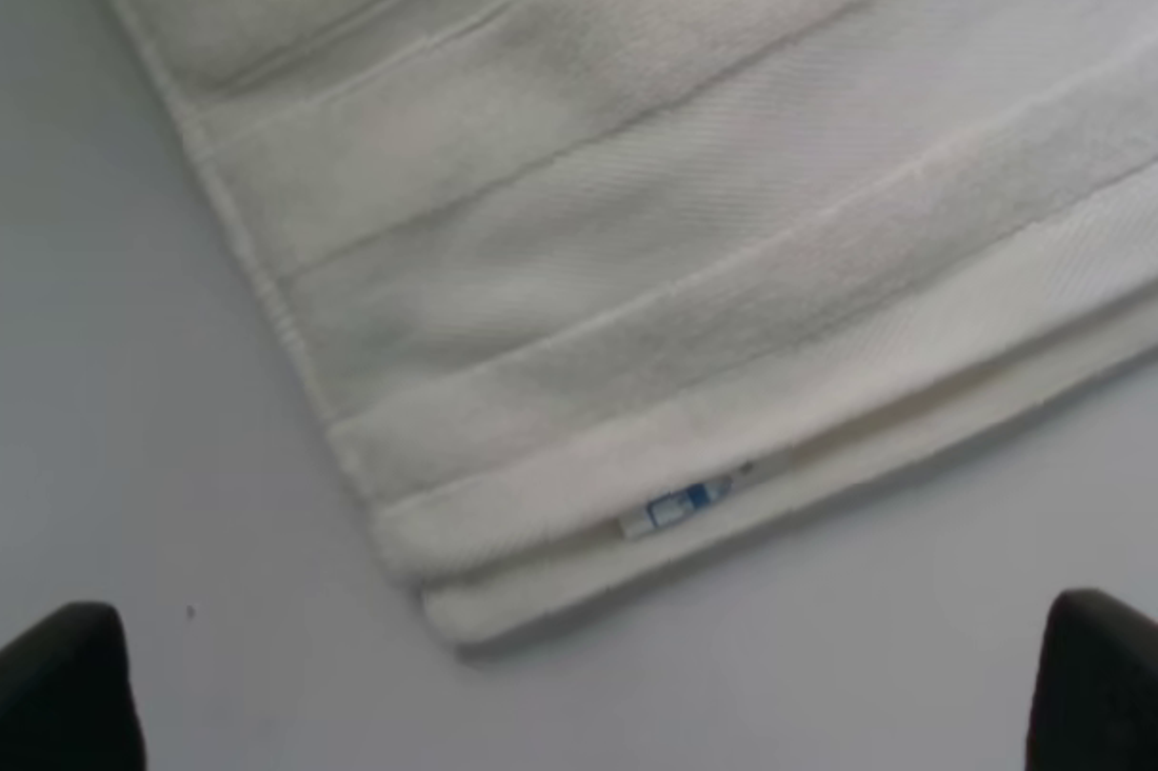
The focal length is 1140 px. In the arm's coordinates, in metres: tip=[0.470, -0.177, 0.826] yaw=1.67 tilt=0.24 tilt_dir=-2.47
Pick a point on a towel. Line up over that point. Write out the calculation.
Towel: at (703, 217)
Going straight down, the gripper lands at: (638, 403)
Error right in the picture ≈ 0.012 m
Error up in the picture ≈ 0.035 m
Picture right, in the arm's axes = (cos(yaw), sin(yaw)) = (cos(1.67), sin(1.67)) = (-0.099, 0.995)
Picture up, in the arm's axes = (-sin(yaw), cos(yaw)) = (-0.995, -0.099)
Move = error right × picture right + error up × picture up = 0.012 × (-0.099, 0.995) + 0.035 × (-0.995, -0.099) = (-0.036, 0.008) m
New position = tip + move = (0.470, -0.177) + (-0.036, 0.008) = (0.434, -0.169) m
Length of the move = √((-0.036)² + 0.008²) = 0.037 m
Lined up to begin with (within 0.02 m)? 0.037 ≥ 0.02, so no
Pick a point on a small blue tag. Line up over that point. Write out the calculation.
Small blue tag: at (682, 501)
Going straight down, the gripper lands at: (638, 403)
Error right in the picture ≈ 0.008 m
Error up in the picture ≈ -0.019 m
Picture right, in the arm's axes = (cos(yaw), sin(yaw)) = (cos(1.67), sin(1.67)) = (-0.099, 0.995)
Picture up, in the arm's axes = (-sin(yaw), cos(yaw)) = (-0.995, -0.099)
Move = error right × picture right + error up × picture up = 0.008 × (-0.099, 0.995) + (-0.019) × (-0.995, -0.099) = (0.018, 0.010) m
New position = tip + move = (0.470, -0.177) + (0.018, 0.010) = (0.488, -0.167) m
Length of the move = √(0.018² + 0.010²) = 0.021 m
Lined up to begin with (within 0.02 m)? 0.021 ≥ 0.02, so no
